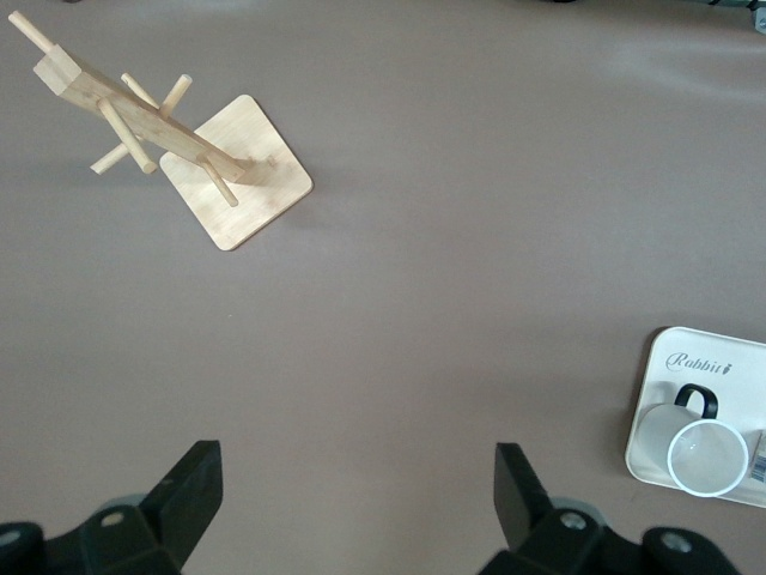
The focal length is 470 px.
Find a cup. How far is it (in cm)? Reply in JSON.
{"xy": [703, 454], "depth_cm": 60.5}
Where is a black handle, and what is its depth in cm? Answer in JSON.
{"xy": [682, 400], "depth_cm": 61.9}
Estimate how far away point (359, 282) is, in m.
0.65
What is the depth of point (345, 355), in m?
0.66
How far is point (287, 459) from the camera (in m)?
0.67
